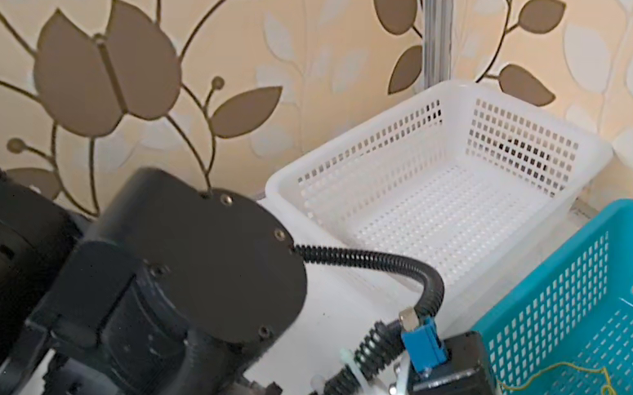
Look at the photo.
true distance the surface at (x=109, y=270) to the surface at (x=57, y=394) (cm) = 7.7
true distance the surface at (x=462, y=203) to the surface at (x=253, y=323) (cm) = 57.7
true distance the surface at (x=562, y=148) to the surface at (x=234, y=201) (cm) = 56.8
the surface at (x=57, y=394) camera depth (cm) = 23.0
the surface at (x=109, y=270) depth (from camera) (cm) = 18.4
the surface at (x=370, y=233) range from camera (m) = 0.695
